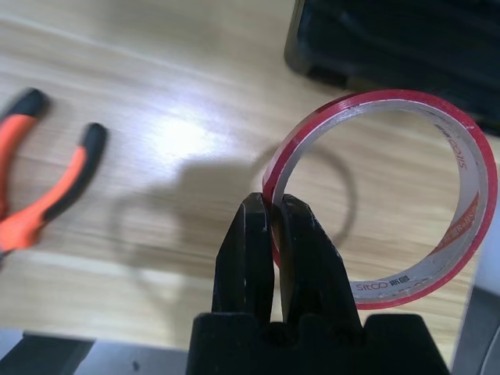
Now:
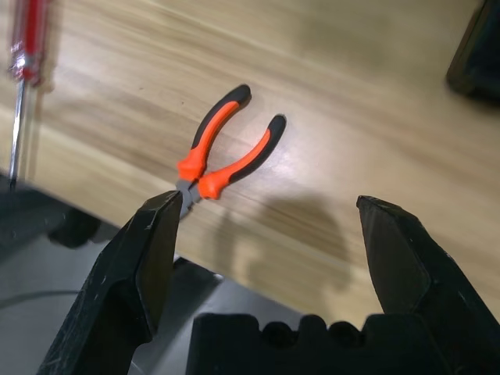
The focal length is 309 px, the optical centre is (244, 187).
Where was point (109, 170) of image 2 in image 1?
out of view
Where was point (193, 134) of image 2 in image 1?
out of view
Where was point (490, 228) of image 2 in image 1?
[348, 207]
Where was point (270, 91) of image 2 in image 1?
[79, 93]
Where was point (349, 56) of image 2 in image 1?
[172, 39]
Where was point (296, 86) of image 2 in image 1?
[112, 82]
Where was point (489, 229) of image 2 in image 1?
[347, 208]
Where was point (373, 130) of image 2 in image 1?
[216, 124]
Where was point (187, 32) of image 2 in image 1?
out of view
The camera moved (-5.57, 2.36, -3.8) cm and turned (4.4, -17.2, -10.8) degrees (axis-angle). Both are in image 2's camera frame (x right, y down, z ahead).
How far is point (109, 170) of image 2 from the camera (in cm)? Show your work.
Match in image 1: out of view, so can't triangulate
Depth ≈ 28.2 cm
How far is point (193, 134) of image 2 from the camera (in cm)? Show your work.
Match in image 1: out of view, so can't triangulate
Depth ≈ 27.6 cm
